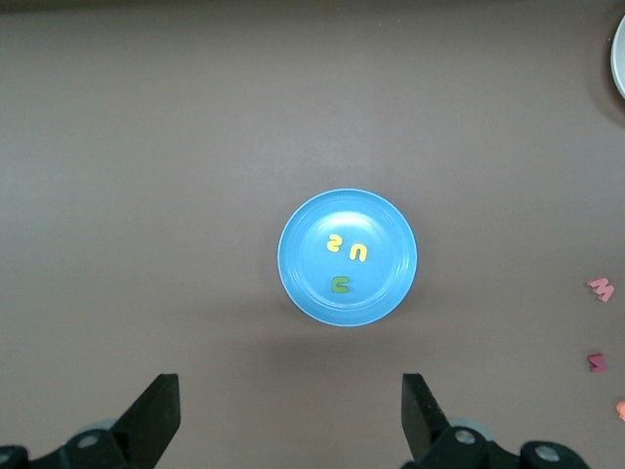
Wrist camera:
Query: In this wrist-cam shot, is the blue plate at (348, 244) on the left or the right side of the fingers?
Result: right
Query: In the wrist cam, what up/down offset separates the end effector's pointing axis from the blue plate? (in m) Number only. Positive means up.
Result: 0.019
